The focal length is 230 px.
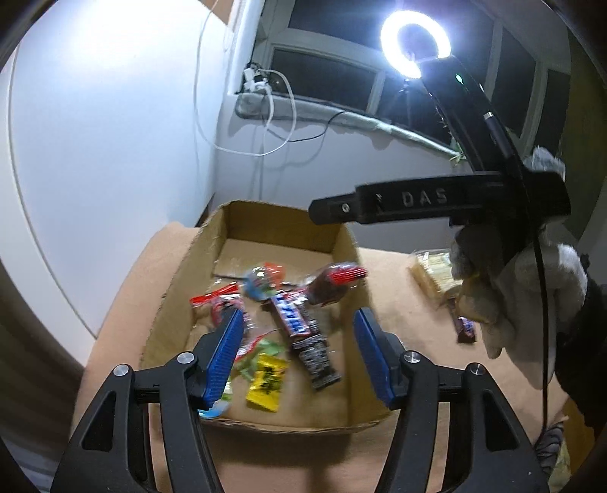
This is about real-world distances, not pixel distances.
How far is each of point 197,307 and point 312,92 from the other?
1391 millimetres

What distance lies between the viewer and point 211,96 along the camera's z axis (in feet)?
1.447

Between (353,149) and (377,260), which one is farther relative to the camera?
(353,149)

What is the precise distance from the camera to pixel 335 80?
1108mm

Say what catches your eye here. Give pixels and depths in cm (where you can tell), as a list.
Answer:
- small dark bar [465,328]: 25.2 cm
- red-ended brown pouch [334,284]: 20.1 cm
- blue-and-white chocolate bar [290,317]: 21.7 cm
- yellow candy packet [268,381]: 16.9 cm
- red-topped clear bag [218,305]
- cardboard box [182,273]: 18.9 cm

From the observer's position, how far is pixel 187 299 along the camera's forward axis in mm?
197

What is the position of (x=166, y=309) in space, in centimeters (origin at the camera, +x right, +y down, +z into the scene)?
(-10.3, 4.5, 15.8)

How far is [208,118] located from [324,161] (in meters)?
0.369

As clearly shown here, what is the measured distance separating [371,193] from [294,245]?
24.0 cm

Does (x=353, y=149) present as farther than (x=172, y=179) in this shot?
Yes

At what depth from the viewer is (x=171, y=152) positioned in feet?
1.082

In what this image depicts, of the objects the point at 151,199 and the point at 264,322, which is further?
the point at 151,199

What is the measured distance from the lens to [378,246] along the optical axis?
34.82 inches

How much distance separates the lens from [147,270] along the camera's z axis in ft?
0.845

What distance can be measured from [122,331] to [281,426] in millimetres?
183

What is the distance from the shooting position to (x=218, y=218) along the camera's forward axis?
27.8cm

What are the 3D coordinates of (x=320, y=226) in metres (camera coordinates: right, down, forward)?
(0.029, -0.034, 0.315)

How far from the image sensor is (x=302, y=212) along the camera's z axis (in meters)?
0.306
